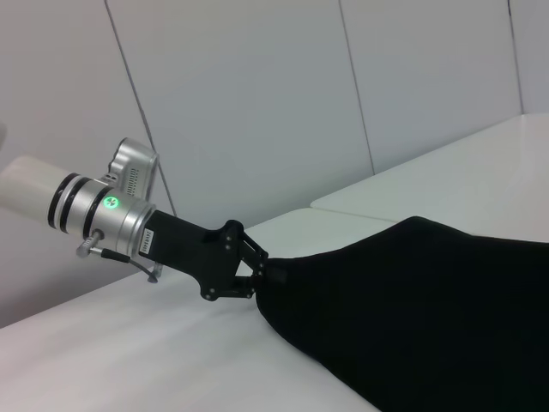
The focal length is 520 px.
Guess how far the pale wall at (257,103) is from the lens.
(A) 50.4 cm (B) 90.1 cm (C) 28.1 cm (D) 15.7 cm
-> (B) 90.1 cm
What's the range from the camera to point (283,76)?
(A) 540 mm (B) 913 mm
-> (B) 913 mm
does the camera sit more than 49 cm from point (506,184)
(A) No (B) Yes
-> (B) Yes
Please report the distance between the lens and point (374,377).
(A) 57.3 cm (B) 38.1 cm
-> (B) 38.1 cm
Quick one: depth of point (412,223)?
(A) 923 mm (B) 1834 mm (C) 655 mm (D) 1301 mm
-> (C) 655 mm
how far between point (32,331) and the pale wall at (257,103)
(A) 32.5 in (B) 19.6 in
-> (B) 19.6 in
